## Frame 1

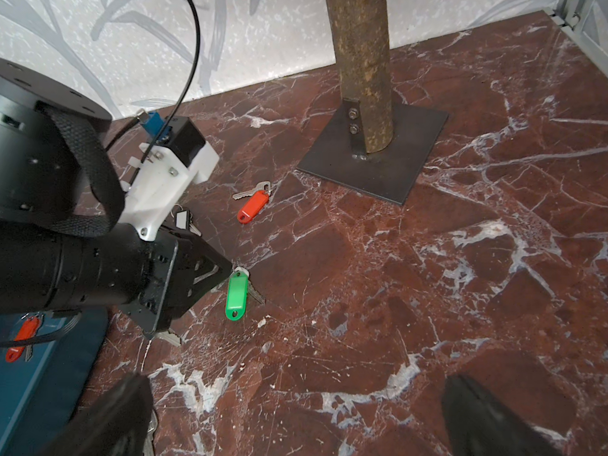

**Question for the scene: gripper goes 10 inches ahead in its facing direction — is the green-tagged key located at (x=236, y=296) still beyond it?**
No

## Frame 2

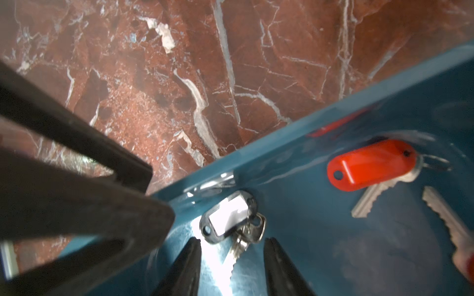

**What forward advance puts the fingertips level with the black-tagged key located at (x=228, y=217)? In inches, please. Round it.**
1 inch

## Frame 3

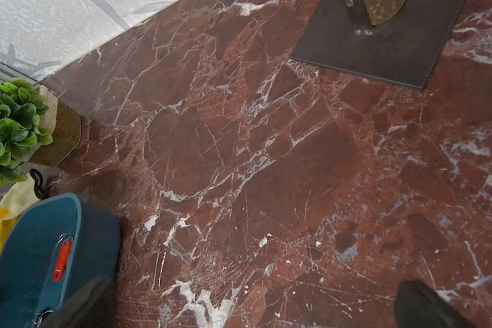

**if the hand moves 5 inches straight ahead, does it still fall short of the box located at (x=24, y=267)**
Yes

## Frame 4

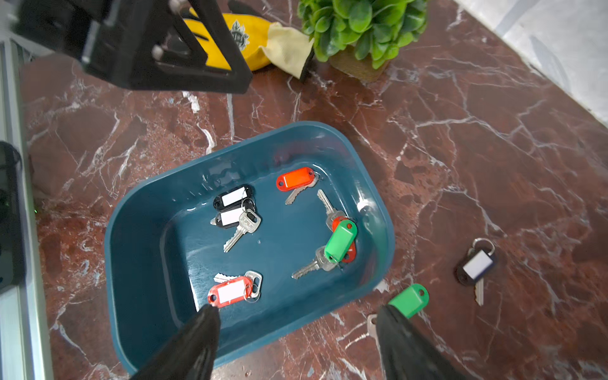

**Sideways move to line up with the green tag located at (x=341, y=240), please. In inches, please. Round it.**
Right: 2 inches

